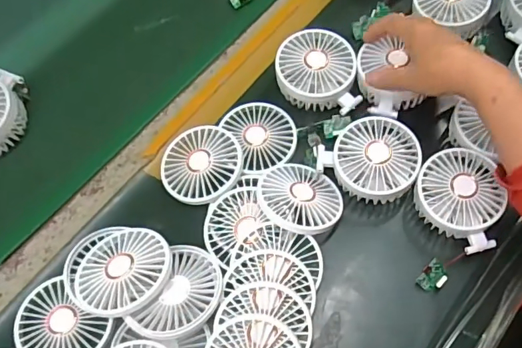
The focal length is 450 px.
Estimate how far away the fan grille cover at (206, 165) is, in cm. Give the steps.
Edge pixels: (160, 165), (242, 165)
Real size: about 8.7 cm
Apparent size = 242 - 160 = 82 px
Depth = focal length * real size / apparent size = 450 * 8.7 / 82 = 47.7 cm
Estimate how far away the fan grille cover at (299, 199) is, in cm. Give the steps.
Edge pixels: (257, 199), (343, 199)
Real size: about 8.6 cm
Apparent size = 343 - 257 = 86 px
Depth = focal length * real size / apparent size = 450 * 8.6 / 86 = 45.0 cm
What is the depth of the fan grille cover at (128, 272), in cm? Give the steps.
Edge pixels: (76, 272), (170, 272)
Real size: about 8.7 cm
Apparent size = 170 - 76 = 94 px
Depth = focal length * real size / apparent size = 450 * 8.7 / 94 = 41.6 cm
